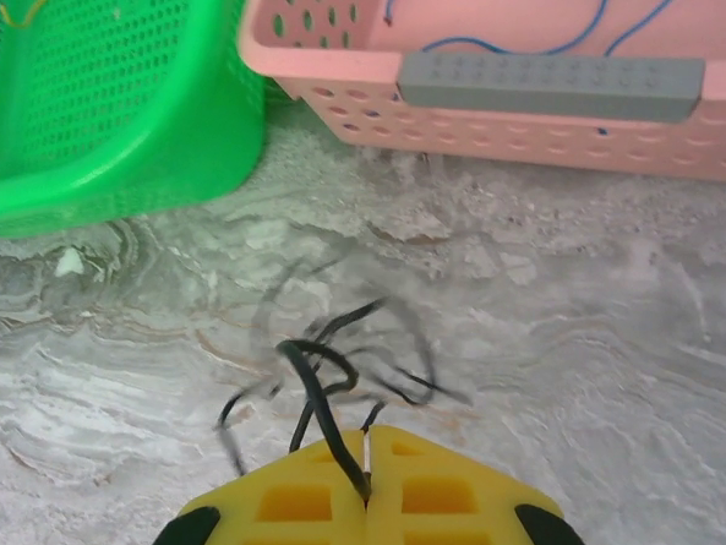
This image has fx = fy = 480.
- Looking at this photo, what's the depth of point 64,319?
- roughly 27.5 cm
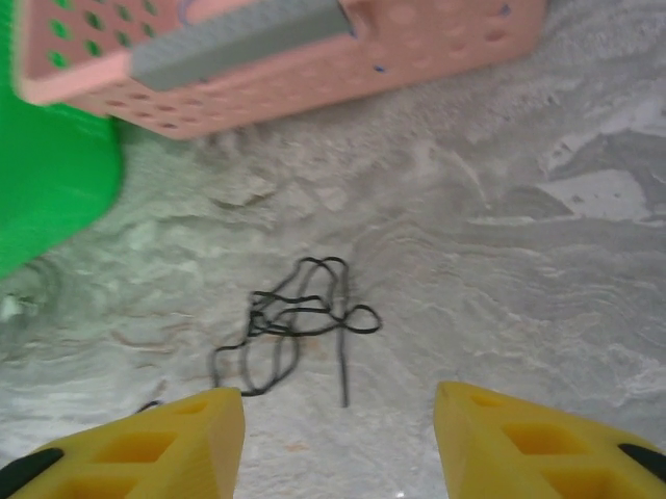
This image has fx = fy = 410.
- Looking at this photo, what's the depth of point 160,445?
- roughly 7.1 cm
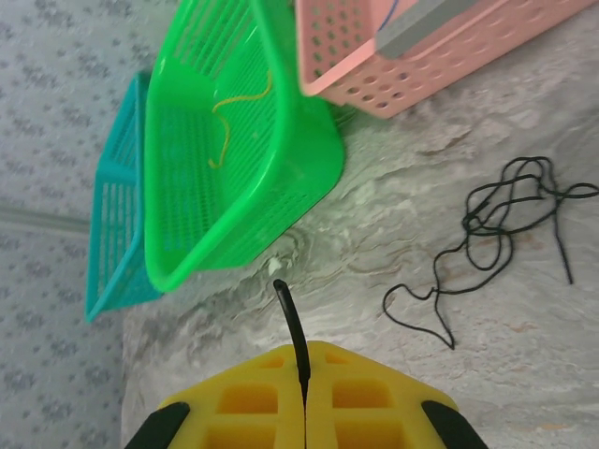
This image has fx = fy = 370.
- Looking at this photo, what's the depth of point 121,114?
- roughly 65.7 cm
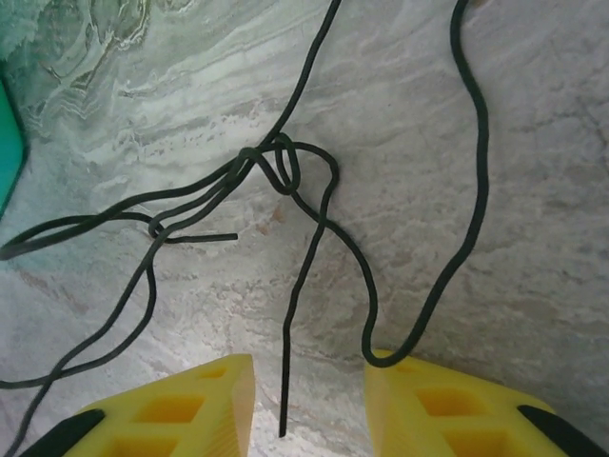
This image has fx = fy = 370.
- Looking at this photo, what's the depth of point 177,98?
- roughly 12.4 cm
